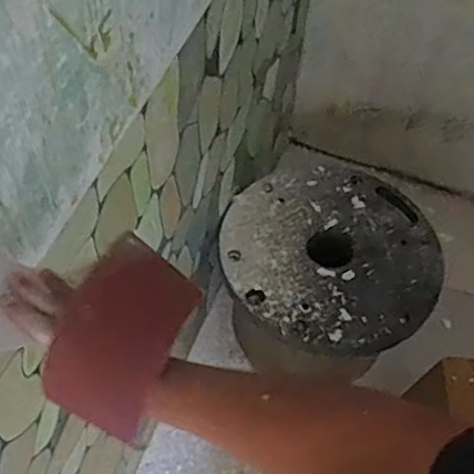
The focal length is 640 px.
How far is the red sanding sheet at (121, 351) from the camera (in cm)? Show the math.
Edges: (152, 248), (75, 415)
Actual size ≈ 16.6 cm
Size in pixels = √((152 − 75)² + (415 − 248)²) = 184 px
Distance from the camera = focal length × actual size / size in pixels = 640 × 16.6 / 184 = 57.7 cm
